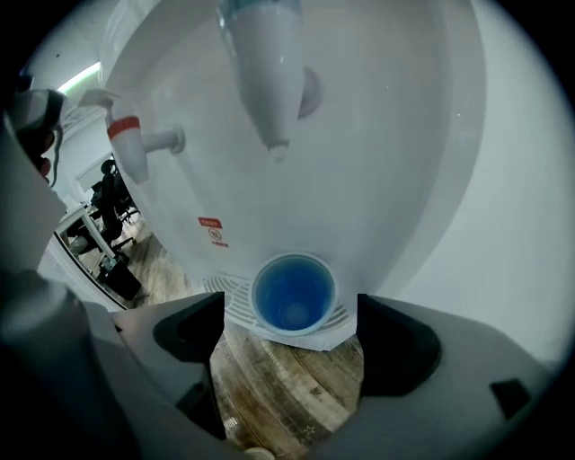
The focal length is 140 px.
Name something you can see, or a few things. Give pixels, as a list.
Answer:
- white drip tray (235, 303)
- red-handled tap (136, 144)
- blue-topped tap (270, 81)
- blue cup (293, 294)

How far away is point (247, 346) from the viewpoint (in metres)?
0.401

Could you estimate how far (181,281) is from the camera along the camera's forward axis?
71.5 centimetres

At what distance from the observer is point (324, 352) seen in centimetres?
36.2

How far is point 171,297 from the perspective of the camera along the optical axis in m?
0.646

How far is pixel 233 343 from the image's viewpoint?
1.340 feet

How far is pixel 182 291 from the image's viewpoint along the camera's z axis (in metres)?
0.668
